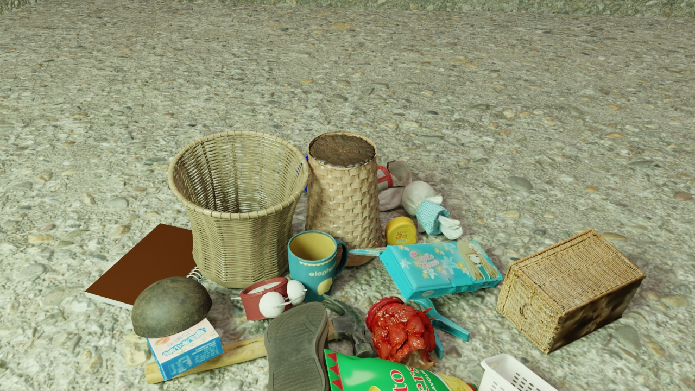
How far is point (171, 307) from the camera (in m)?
0.744
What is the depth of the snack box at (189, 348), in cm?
75.4
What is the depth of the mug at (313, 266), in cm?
86.2
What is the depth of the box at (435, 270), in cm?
86.9
